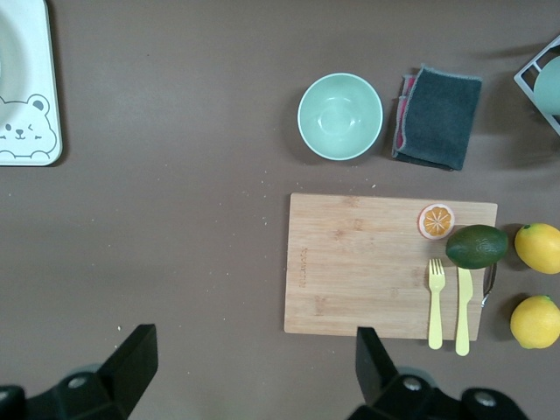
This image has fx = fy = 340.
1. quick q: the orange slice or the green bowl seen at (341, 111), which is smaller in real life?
the orange slice
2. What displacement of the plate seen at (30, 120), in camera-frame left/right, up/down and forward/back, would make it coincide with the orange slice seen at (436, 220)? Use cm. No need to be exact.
64cm to the right, 16cm down and 0cm back
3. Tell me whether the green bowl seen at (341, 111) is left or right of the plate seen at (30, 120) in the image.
right
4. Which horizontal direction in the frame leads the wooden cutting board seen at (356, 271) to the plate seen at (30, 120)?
left
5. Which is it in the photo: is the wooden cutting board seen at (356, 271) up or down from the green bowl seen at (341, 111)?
down
